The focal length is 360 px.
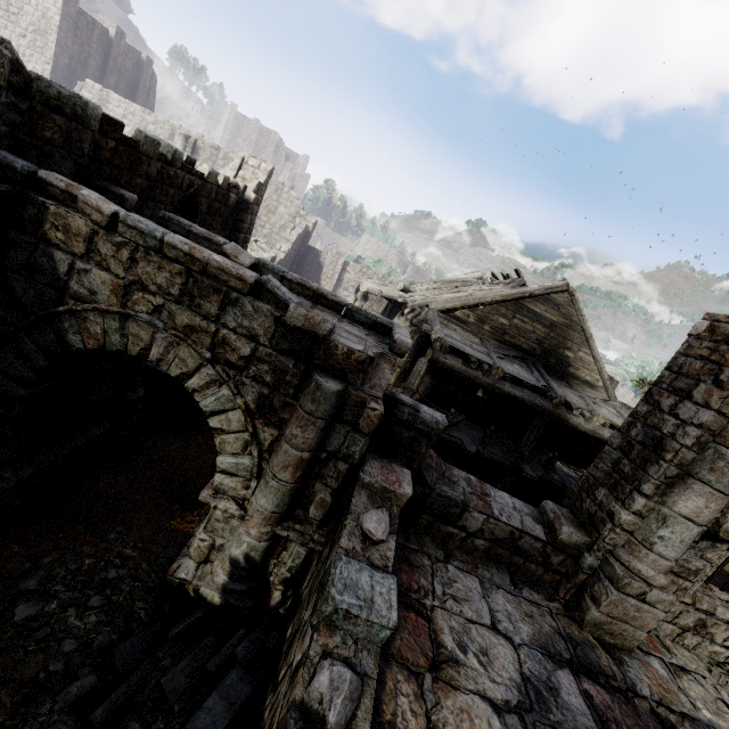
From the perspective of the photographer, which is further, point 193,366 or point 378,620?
point 193,366

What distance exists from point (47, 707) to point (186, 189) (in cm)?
928

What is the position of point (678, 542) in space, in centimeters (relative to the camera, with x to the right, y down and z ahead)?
(485, 276, 564)

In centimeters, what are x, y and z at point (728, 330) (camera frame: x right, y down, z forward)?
(573, -53, 574)

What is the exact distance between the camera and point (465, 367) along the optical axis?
38.2 ft

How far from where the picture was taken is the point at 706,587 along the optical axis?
6.87 meters

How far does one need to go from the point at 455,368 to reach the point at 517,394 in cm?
231

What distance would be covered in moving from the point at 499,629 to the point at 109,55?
138 ft

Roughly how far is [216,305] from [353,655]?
13.2 feet

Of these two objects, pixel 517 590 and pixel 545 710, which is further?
pixel 517 590

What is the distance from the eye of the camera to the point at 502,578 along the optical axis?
6.29 m

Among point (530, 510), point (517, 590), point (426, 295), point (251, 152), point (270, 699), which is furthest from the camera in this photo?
point (251, 152)

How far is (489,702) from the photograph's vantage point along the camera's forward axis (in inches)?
163

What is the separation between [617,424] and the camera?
12.8m

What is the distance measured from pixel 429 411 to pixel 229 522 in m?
3.39

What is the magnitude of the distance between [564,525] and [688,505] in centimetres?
180

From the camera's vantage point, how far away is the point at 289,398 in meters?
4.78

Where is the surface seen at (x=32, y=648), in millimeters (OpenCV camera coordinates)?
(-3978, 3405, 4367)

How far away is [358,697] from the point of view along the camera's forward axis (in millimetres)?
3150

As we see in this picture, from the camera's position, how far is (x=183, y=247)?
4301mm

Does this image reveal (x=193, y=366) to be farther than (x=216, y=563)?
No

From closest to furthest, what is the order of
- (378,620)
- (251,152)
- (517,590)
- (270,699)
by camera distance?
(378,620), (270,699), (517,590), (251,152)

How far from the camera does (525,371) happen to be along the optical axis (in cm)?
1280
